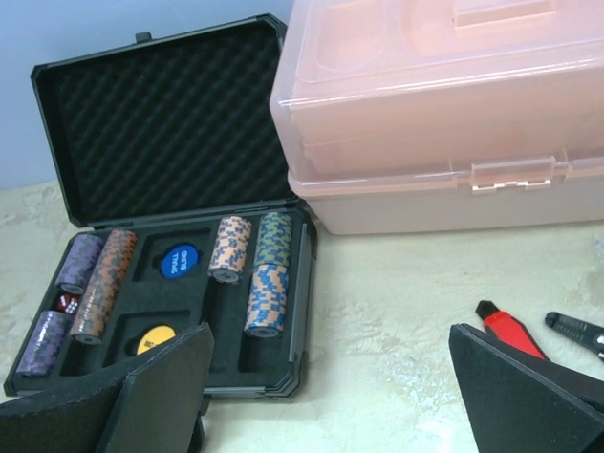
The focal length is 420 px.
To center on the blue disc, the arm must translate left.
With respect to the gripper tips, the lateral displacement of the pink box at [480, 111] is 12.3 cm to the right.
